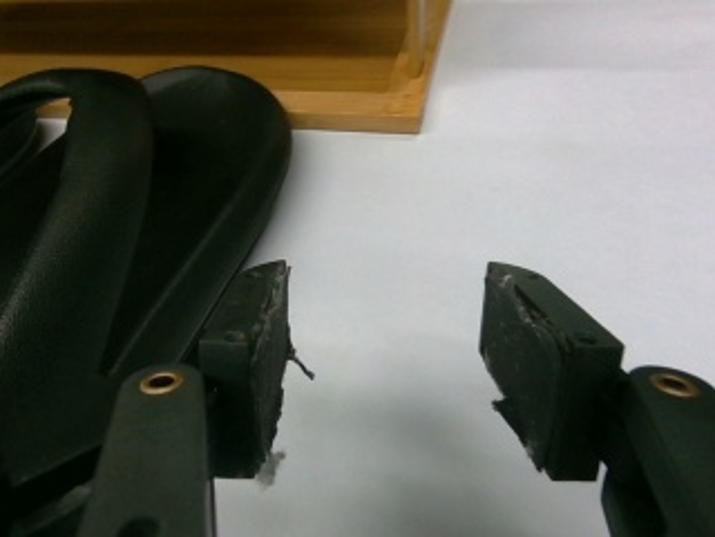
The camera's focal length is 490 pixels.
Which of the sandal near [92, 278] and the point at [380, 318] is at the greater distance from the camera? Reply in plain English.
Farther: the point at [380, 318]
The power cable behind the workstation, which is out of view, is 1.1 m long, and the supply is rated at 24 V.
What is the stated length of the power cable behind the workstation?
The power cable is stated to be 1.1 m long.
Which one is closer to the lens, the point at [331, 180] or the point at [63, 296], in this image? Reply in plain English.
The point at [63, 296], by the look of it.
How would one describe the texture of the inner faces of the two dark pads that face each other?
Rough, scuffed and frayed
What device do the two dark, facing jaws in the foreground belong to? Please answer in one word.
Gripper
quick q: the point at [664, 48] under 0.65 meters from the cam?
yes
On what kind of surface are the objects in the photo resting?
A plain white surface
